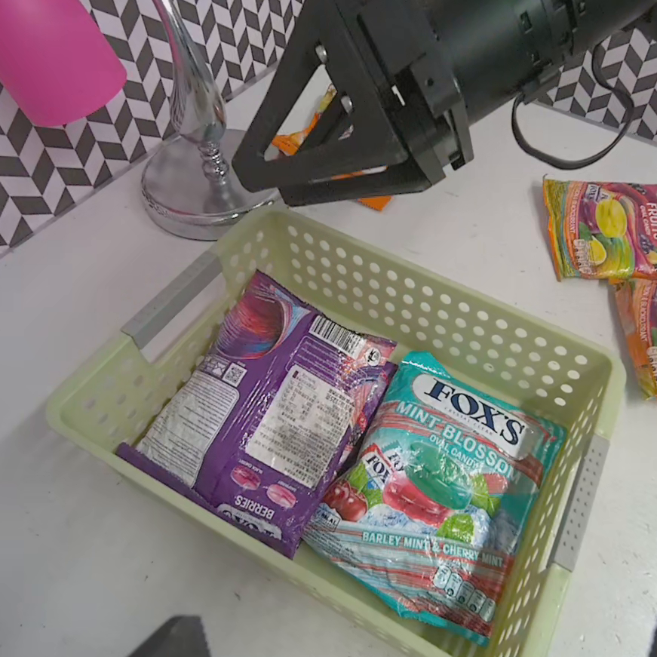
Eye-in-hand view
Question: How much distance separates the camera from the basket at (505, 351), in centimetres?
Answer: Depth: 37.5 centimetres.

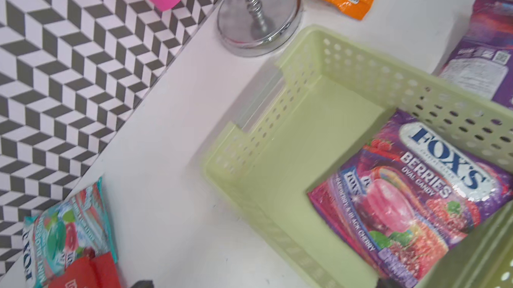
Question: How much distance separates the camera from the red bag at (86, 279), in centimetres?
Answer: Depth: 33.8 centimetres.

